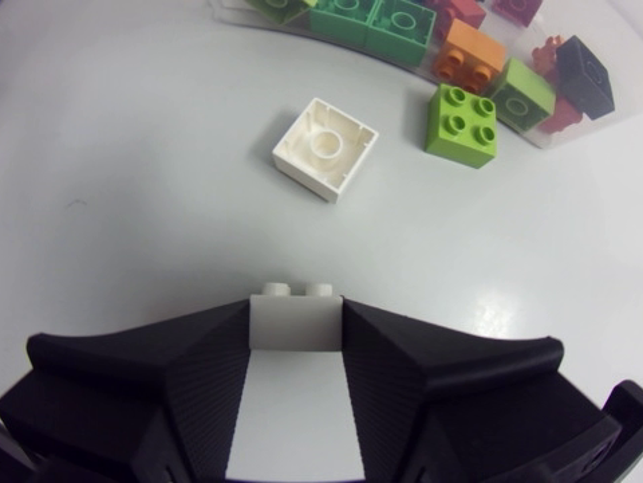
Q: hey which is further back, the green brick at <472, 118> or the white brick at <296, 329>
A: The green brick.
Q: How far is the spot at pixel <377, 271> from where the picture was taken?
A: 13.3 cm.
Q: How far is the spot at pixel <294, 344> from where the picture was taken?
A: 9.7 cm.
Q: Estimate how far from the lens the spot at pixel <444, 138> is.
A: 12.2 cm.
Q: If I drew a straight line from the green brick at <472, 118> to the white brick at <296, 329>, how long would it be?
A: 12.0 cm.
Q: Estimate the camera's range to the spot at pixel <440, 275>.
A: 13.3 cm.
